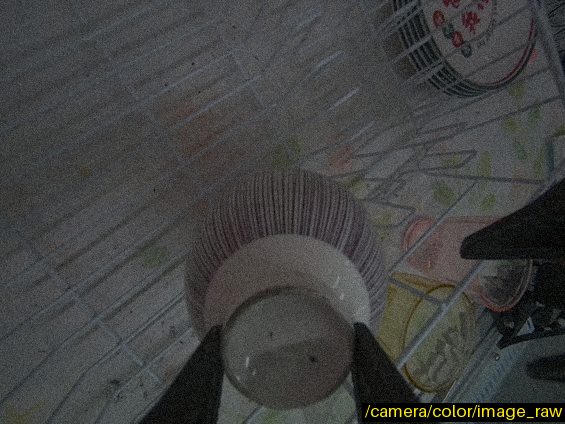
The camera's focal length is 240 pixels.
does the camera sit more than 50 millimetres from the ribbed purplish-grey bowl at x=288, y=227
yep
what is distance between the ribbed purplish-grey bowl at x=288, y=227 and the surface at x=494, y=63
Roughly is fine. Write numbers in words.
three hundred sixty-eight millimetres
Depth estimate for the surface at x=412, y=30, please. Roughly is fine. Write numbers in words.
two hundred thirty-four millimetres
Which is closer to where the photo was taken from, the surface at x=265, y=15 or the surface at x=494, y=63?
the surface at x=265, y=15
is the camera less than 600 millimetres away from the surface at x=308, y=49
yep
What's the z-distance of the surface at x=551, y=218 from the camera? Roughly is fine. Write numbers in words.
one hundred twelve millimetres
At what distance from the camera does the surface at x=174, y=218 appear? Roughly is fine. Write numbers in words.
two hundred nine millimetres
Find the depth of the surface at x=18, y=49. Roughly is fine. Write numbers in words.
one hundred seventy-two millimetres
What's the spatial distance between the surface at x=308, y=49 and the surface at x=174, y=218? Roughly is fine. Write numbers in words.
two hundred three millimetres
